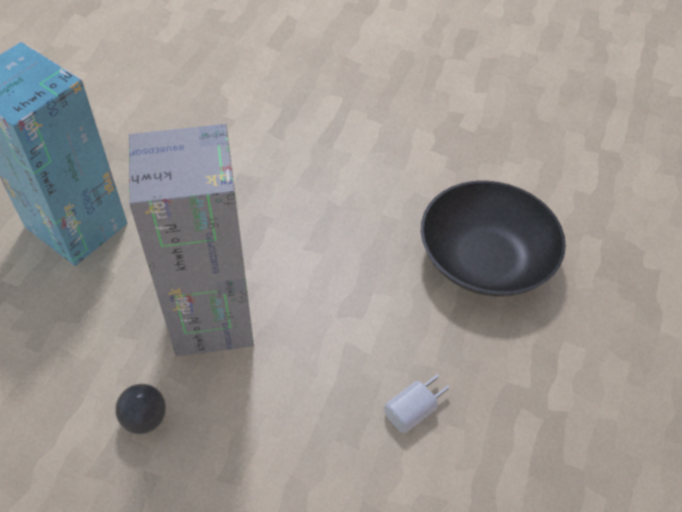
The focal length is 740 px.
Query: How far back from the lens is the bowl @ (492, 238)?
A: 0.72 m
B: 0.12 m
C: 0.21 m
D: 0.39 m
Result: A: 0.72 m
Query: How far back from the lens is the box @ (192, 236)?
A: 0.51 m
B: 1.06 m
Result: A: 0.51 m
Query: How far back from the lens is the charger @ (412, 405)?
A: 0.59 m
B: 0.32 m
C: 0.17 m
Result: A: 0.59 m
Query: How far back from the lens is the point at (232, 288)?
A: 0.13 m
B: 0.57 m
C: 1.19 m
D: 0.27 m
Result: B: 0.57 m
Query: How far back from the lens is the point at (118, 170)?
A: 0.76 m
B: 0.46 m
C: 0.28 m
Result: A: 0.76 m
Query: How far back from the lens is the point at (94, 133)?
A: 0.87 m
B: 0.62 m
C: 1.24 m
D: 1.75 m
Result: B: 0.62 m
